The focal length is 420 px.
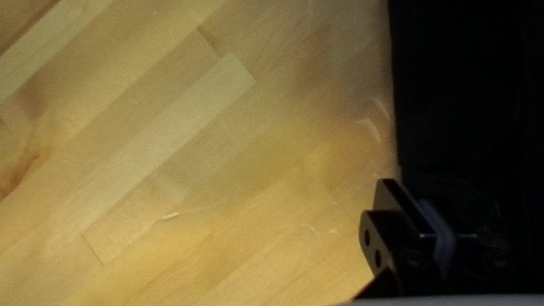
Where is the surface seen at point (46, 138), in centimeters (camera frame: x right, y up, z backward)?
(-15.9, 1.0, -28.2)

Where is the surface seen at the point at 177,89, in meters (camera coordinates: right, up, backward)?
(-0.064, 0.043, -0.279)

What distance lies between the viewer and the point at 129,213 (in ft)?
0.889

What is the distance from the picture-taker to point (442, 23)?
262 millimetres

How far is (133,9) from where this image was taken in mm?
289

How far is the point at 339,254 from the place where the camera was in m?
0.258

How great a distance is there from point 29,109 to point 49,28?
2.36 inches

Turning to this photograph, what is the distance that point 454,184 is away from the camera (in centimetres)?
25.0

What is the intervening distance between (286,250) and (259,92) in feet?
0.339

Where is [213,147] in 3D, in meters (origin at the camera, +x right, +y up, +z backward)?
(-0.039, 0.003, -0.272)

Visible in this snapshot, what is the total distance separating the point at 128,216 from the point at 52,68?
0.120 metres

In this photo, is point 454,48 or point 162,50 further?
point 162,50

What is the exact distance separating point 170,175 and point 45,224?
0.317 feet

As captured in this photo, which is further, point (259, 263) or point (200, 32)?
point (200, 32)

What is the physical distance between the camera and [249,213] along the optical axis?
265 mm

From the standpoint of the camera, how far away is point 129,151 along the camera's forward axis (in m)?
0.276

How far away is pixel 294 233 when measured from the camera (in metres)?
0.262

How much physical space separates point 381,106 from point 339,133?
0.031 metres

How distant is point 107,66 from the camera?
0.934 ft

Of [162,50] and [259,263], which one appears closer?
[259,263]

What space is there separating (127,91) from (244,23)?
9.1cm
